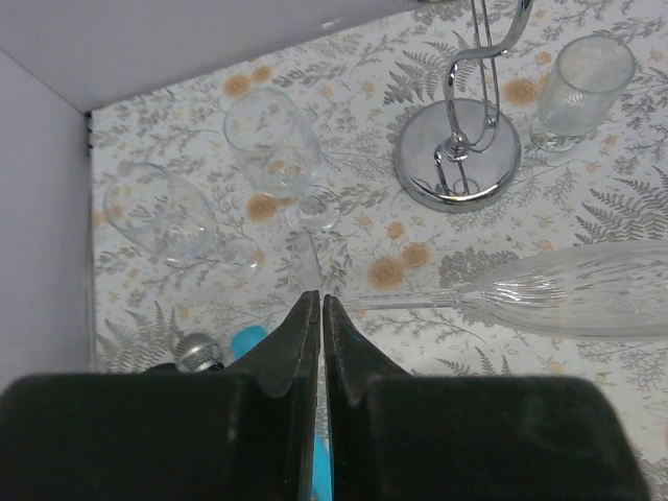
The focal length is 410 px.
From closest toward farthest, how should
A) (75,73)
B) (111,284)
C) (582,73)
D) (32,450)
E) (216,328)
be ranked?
(32,450), (582,73), (216,328), (111,284), (75,73)

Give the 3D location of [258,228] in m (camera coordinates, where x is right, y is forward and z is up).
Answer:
(-0.086, 0.524, 0.033)

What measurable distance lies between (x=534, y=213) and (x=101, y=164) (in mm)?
594

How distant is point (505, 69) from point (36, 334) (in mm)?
666

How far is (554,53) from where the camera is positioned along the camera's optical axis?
0.51 meters

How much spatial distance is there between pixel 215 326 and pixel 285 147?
248mm

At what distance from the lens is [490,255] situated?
0.46 metres

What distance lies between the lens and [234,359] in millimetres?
481

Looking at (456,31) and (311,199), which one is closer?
(311,199)

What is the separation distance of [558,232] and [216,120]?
46.8cm

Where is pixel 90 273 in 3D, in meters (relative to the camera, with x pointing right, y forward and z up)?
(-0.328, 0.565, -0.027)

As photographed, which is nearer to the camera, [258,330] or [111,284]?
[258,330]

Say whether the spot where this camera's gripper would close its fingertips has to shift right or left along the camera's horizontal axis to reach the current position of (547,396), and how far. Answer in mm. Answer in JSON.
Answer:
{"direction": "right", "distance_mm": 19}

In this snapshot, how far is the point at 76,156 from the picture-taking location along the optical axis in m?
0.62

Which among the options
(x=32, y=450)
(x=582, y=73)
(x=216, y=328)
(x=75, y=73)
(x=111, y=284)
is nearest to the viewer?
(x=32, y=450)

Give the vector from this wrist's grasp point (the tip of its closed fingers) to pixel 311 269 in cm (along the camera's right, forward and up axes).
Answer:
(-1.6, 34.3, -0.1)

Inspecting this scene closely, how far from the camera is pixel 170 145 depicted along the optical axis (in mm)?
588

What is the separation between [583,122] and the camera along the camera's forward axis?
16.20 inches

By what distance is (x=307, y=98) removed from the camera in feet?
1.86

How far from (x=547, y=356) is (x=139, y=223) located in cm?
48.4

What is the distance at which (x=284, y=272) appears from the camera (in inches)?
19.65

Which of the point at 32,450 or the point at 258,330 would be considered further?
the point at 258,330

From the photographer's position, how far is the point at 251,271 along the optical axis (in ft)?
1.67

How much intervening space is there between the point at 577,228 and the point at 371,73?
0.33m

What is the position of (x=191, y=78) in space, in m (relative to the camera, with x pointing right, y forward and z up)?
(-0.204, 0.617, 0.266)

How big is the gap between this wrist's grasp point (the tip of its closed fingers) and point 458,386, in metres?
0.12

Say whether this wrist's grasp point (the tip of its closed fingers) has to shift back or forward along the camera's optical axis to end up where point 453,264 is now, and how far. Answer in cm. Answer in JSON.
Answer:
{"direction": "forward", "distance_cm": 31.4}
